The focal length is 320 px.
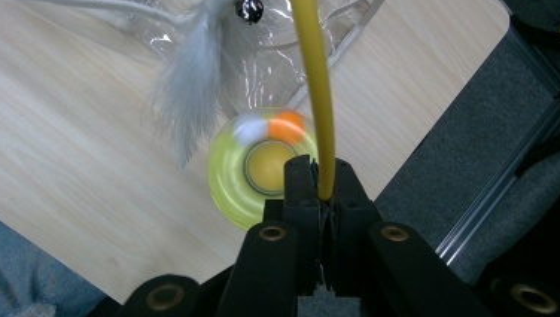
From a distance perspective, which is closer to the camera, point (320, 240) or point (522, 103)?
point (320, 240)

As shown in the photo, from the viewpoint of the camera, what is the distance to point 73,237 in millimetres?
349

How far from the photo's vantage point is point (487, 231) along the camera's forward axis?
1169mm

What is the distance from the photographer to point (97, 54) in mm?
350

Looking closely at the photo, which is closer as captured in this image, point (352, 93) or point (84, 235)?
point (84, 235)

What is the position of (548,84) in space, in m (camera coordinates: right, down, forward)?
(1.019, -0.283, 1.199)

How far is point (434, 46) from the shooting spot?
419 millimetres

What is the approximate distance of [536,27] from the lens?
113.5cm

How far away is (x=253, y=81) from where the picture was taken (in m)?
0.378

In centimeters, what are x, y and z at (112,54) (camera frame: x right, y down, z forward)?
(-18.1, -11.3, 35.2)

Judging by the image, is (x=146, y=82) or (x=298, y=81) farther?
(x=298, y=81)

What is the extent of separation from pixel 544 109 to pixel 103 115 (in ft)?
4.821

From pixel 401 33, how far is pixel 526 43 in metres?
1.112

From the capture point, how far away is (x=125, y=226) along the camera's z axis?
1.174 ft

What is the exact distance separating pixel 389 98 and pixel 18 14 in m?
0.419

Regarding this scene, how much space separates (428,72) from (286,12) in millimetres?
199

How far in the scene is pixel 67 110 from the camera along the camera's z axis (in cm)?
34.6
